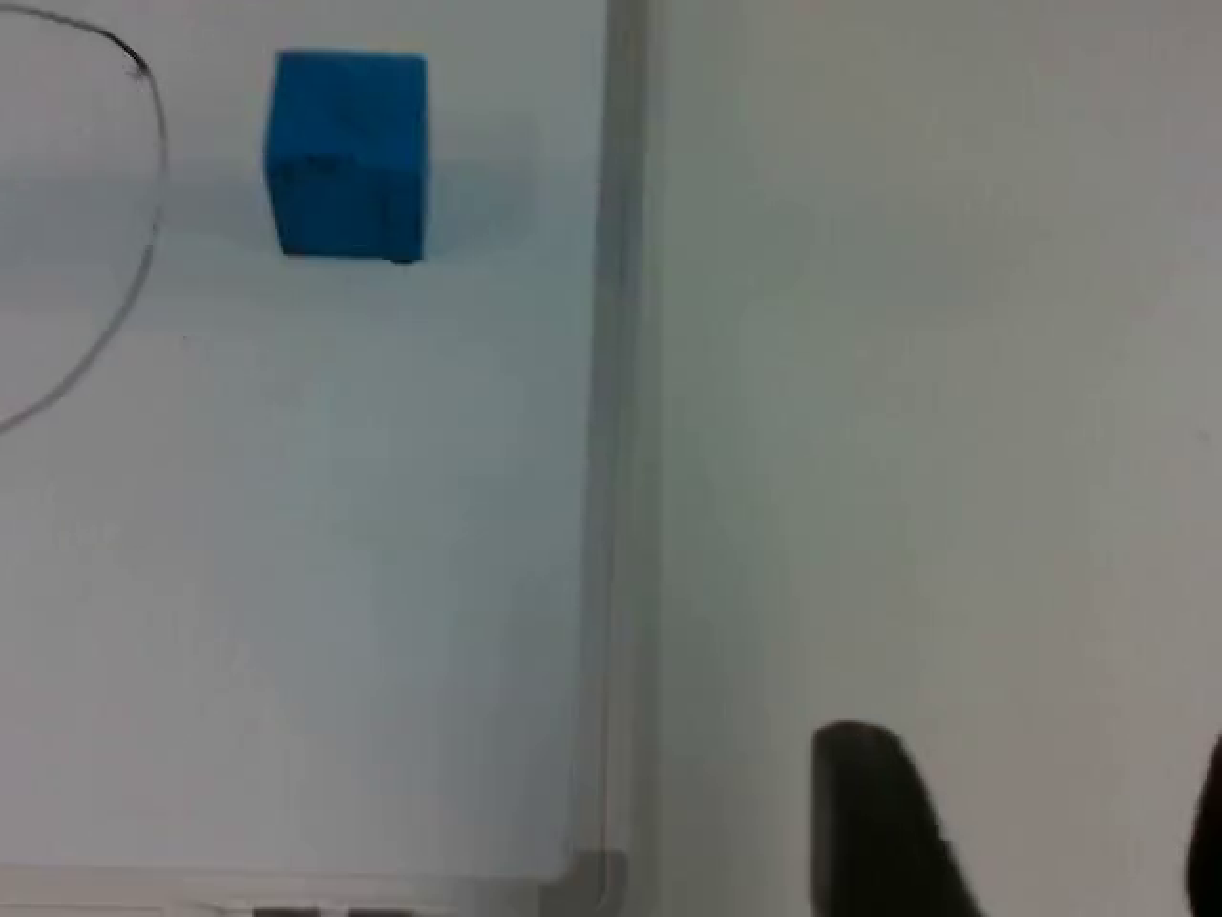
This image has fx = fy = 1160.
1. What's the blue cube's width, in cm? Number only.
5.0
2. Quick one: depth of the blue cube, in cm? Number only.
37.1
